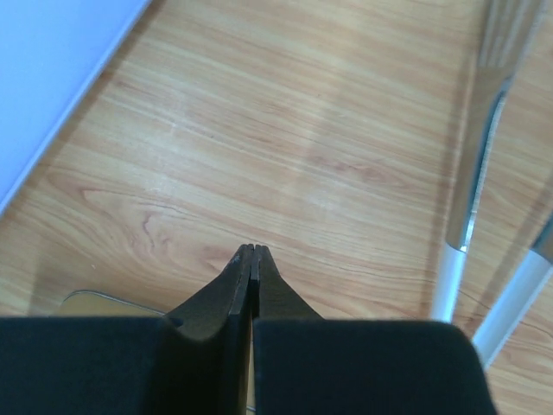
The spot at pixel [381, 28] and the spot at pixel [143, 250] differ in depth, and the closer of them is the spot at pixel [381, 28].
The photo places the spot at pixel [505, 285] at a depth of 23 cm.
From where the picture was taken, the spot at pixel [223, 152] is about 21 cm away.
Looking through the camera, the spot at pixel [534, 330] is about 25 cm away.
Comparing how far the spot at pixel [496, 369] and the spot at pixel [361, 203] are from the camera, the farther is the spot at pixel [496, 369].
